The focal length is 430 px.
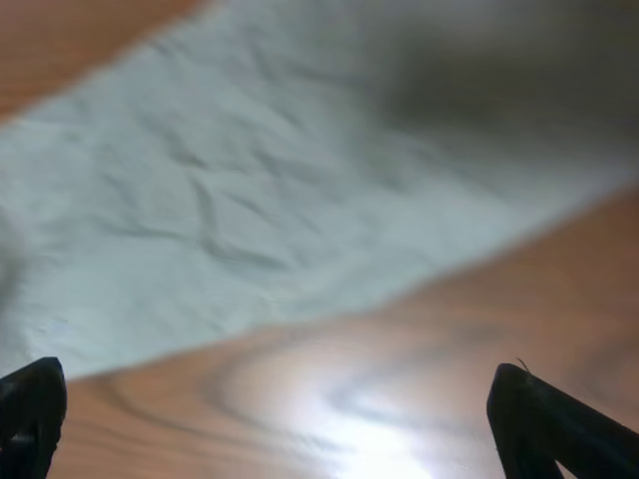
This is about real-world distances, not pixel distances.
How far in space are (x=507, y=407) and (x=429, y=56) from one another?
0.785 ft

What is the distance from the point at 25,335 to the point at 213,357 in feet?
0.447

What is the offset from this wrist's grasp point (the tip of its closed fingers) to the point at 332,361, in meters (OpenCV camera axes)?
(0.018, 0.047, 0.198)

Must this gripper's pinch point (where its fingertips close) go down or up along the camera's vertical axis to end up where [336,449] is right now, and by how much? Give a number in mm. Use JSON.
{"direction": "down", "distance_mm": 106}

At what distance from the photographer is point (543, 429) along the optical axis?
0.265 ft

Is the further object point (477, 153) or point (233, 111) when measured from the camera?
point (233, 111)

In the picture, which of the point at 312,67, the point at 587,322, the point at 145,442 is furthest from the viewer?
the point at 145,442

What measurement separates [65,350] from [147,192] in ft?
0.426

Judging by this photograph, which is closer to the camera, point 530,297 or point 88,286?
point 530,297

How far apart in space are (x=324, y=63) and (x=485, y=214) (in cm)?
14.3

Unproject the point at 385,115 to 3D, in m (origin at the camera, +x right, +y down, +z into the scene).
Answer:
(0.042, -0.080, 0.283)

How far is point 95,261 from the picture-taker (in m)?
0.311

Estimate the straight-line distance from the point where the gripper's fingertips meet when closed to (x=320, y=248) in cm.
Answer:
20.1

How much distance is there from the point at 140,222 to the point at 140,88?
0.104 m

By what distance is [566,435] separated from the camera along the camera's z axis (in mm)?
75

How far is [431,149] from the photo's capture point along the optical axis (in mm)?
278

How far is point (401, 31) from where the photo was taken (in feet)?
0.920

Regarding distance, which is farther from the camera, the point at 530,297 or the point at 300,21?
the point at 300,21

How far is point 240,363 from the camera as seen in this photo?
30.6cm

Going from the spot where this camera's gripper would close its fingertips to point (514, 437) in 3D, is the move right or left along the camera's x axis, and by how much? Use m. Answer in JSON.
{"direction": "right", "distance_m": 0.048}

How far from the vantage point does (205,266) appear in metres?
0.310

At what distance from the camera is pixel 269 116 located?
0.299 metres

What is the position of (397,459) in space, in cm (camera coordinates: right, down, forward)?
(4.9, 14.2, 28.3)

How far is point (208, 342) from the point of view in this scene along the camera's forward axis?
1.020 ft

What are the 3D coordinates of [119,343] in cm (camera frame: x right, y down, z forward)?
(-14.7, 7.7, 30.5)

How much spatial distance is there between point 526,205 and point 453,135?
0.060m

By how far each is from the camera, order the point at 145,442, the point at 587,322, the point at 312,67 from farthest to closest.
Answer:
the point at 145,442, the point at 312,67, the point at 587,322
